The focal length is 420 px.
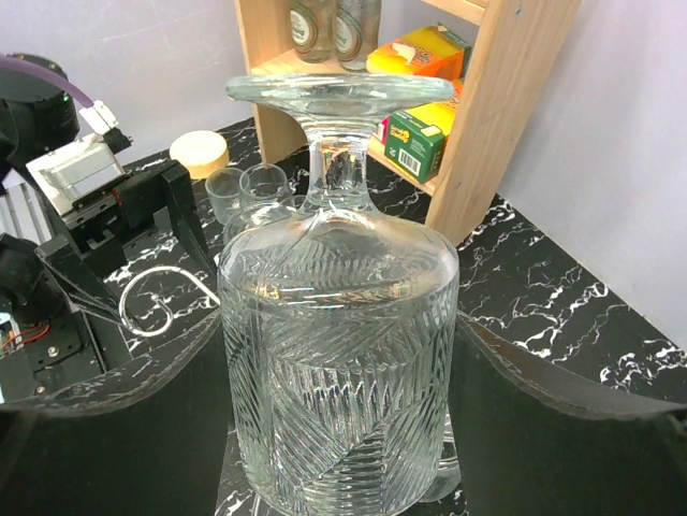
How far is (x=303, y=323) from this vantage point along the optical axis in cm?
9.5

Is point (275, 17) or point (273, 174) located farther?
point (275, 17)

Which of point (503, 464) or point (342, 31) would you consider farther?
point (342, 31)

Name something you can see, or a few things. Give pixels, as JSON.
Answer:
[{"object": "glass", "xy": [338, 355]}]

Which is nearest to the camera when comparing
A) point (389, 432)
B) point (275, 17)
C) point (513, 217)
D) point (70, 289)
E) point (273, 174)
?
point (389, 432)

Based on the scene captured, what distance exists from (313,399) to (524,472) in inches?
1.86

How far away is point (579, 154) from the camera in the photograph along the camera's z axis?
64.0 cm

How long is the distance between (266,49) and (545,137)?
471mm

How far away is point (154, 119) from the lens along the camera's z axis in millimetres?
857

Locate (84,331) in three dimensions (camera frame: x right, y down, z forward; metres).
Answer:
(-0.400, 0.105, 0.632)

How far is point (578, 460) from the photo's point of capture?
0.062 metres

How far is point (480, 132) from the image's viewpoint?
48.7cm

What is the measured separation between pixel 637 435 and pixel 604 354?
2.308ft

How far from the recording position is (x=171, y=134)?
902 millimetres

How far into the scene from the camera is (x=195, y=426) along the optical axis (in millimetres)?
102

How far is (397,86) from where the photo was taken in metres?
0.092

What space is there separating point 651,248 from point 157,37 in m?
0.893

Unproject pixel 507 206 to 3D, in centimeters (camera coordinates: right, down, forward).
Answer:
(30.8, -10.7, 80.9)
